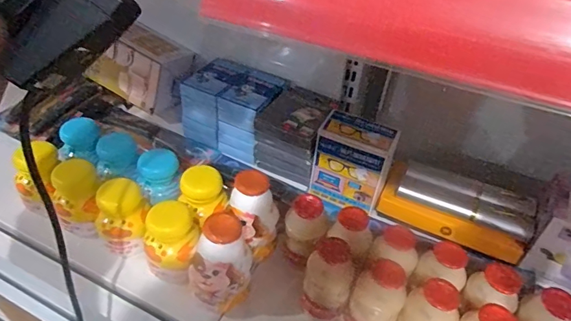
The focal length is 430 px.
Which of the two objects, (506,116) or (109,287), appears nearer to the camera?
(109,287)

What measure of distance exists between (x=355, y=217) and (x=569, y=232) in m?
0.219

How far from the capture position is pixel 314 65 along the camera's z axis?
1.964ft

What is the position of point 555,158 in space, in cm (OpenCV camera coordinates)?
(36.2, -0.2, 57.8)

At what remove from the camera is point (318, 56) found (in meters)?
0.592

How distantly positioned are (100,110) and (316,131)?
36.9 cm

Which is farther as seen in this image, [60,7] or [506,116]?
[506,116]

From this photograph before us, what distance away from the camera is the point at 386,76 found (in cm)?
60.2

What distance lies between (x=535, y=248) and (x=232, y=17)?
423 mm

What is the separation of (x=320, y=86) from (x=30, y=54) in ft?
1.425

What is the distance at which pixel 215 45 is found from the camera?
25.69 inches

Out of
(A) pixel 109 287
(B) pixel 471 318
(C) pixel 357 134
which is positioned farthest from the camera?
(C) pixel 357 134

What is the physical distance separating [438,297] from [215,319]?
0.211 meters

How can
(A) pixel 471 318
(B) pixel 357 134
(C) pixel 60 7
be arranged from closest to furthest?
(C) pixel 60 7 < (A) pixel 471 318 < (B) pixel 357 134

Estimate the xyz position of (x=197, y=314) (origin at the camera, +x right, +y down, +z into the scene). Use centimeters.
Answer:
(-8.7, 15.3, 42.9)

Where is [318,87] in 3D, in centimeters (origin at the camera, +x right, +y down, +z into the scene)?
(4.7, -10.3, 60.9)

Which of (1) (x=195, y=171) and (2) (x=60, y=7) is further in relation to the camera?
(1) (x=195, y=171)

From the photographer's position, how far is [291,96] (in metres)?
0.582

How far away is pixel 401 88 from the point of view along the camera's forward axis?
61.5 centimetres

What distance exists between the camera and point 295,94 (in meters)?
0.589

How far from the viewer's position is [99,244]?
0.492 m

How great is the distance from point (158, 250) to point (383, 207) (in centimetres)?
27.6

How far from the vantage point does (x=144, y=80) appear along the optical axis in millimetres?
629
